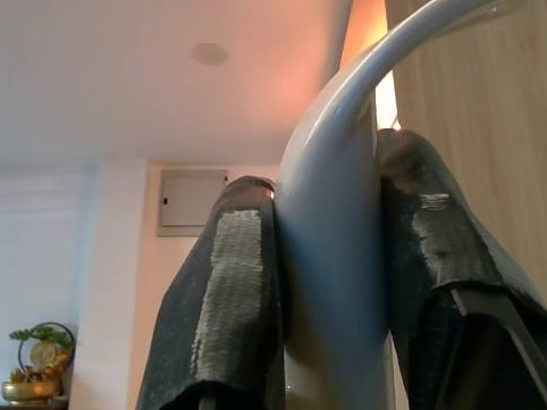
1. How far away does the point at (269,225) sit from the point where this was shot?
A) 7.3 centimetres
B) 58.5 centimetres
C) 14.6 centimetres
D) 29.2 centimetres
A
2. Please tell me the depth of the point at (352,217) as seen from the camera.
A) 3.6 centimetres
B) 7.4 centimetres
B
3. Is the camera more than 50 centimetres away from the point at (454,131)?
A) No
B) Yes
B
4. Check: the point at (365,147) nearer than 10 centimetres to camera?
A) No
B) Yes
B
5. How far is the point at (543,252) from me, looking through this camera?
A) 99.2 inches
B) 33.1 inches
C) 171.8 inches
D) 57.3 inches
B
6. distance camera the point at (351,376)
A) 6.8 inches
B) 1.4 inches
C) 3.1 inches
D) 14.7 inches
C
